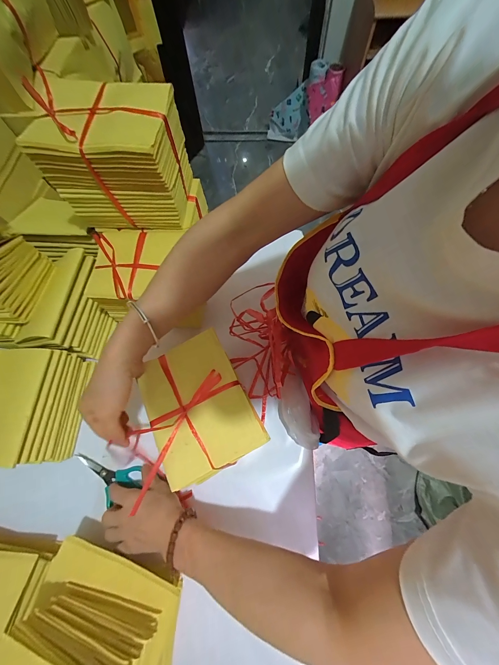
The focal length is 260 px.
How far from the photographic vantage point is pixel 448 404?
0.15 meters

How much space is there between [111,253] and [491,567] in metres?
0.50

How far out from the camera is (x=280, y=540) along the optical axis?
1.209 ft

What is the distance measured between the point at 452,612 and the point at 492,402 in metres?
0.12

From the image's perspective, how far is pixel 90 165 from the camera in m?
0.31

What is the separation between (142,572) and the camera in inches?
12.41

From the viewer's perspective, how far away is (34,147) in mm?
295

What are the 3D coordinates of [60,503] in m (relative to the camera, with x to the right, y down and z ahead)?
(-0.397, 0.357, 0.537)

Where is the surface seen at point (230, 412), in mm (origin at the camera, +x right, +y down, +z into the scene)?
(-22, 93, 301)

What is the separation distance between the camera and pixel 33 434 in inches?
14.56

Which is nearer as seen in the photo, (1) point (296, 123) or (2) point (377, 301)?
(2) point (377, 301)

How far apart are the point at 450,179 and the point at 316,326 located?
0.14 metres

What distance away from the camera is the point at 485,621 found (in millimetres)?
133

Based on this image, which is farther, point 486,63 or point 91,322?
point 91,322

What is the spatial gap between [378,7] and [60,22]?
1342mm

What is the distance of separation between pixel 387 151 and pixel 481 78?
5.6cm

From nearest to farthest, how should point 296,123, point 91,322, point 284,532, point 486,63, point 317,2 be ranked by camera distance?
point 486,63 → point 284,532 → point 91,322 → point 317,2 → point 296,123

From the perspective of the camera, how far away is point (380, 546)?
3.518ft

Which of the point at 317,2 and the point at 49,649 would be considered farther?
the point at 317,2

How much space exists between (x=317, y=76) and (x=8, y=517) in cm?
247.5

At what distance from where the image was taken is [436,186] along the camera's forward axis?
15.4cm

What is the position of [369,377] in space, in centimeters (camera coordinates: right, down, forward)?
(9.0, 3.4, 19.2)

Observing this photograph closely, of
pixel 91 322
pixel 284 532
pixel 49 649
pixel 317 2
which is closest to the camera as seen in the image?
pixel 49 649
